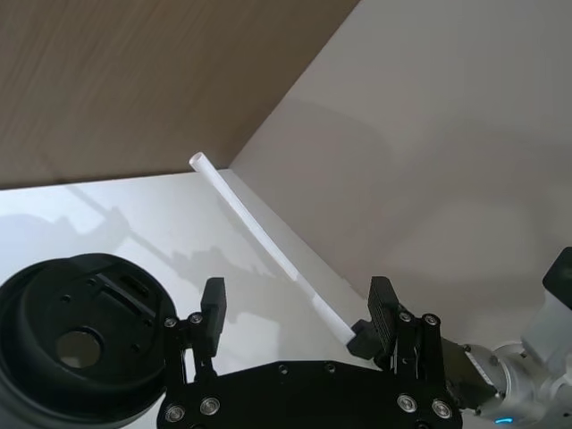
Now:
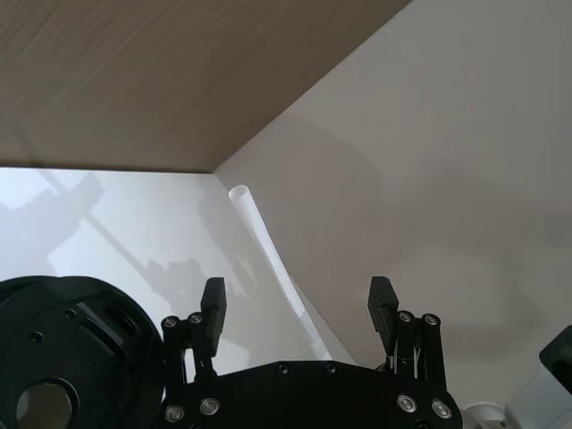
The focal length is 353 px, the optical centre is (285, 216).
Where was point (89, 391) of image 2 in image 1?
[113, 337]
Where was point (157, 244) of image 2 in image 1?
[180, 237]
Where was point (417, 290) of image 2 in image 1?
[441, 248]
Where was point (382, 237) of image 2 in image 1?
[397, 202]
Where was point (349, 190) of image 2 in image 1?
[358, 162]
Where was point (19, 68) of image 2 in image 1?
[31, 99]
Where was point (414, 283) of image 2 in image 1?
[436, 242]
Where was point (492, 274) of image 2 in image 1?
[514, 221]
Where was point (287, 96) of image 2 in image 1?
[283, 81]
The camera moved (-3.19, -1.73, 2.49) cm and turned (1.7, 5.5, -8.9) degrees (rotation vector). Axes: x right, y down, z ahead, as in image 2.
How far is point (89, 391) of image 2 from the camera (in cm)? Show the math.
In image 1: (113, 337)
Lens distortion: small
With the camera's turn undone = (113, 337) rotated by (-1.7, -5.5, 8.9) degrees = (48, 323)
Parallax in y = 323 − 391 = -68 px
Pixels from centre = 323 − 216 = 107 px
Depth = (focal length × move down − pixels from centre × move ahead) ÷ parallax = (353 × (-1.73) − 107 × 2.49) ÷ (-68) = (-610.69 − 266.43) ÷ (-68) = -877.12 ÷ (-68) = 12.9 cm
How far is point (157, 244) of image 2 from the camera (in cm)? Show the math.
In image 1: (180, 237)
Lens distortion: small
With the camera's turn undone = (180, 237) rotated by (-1.7, -5.5, 8.9) degrees = (139, 229)
Parallax in x = 139 − 157 = -18 px
Pixels from centre = 139 − 285 = -146 px
Depth = (focal length × move right − pixels from centre × move ahead) ÷ parallax = (353 × (-3.19) − (-146) × 2.49) ÷ (-18) = (-1126.07 − (-363.54)) ÷ (-18) = -762.53 ÷ (-18) = 42.4 cm
